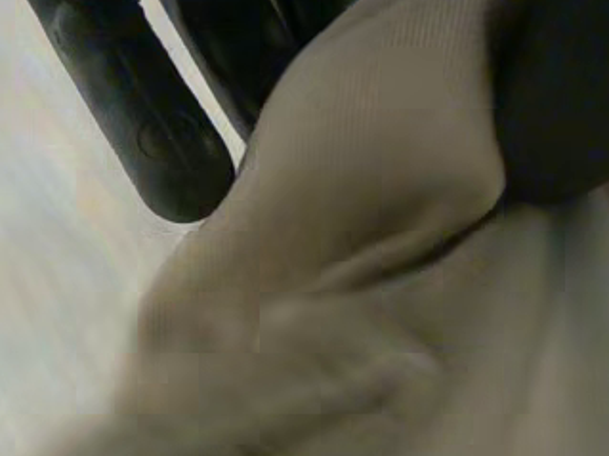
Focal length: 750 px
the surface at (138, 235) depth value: 60.3 centimetres.
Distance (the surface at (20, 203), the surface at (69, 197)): 3.7 centimetres.
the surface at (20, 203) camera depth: 60.4 centimetres.
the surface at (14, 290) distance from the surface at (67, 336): 5.4 centimetres.
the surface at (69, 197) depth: 60.4 centimetres.
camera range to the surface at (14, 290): 60.1 centimetres.
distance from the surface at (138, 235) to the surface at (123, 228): 1.3 centimetres.
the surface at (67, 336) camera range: 60.0 centimetres.
